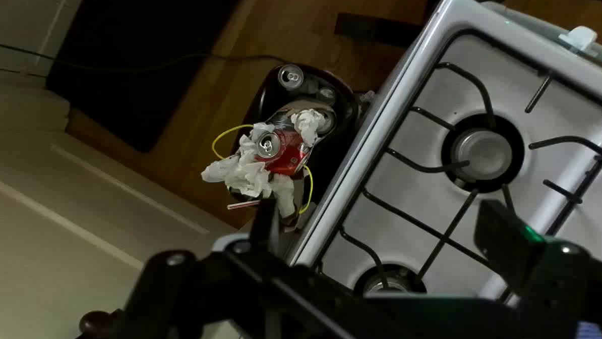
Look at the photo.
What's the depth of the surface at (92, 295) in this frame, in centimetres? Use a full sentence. Seen from the camera, the surface at (92, 295) lies at a depth of 76 cm.
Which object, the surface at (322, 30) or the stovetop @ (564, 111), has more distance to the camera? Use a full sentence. Of the surface at (322, 30) and the stovetop @ (564, 111), the one sitting further away is the surface at (322, 30).
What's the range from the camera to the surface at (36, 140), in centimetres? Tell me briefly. The surface at (36, 140) sits 134 cm from the camera.
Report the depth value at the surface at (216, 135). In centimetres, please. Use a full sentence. The camera is separated from the surface at (216, 135) by 147 cm.
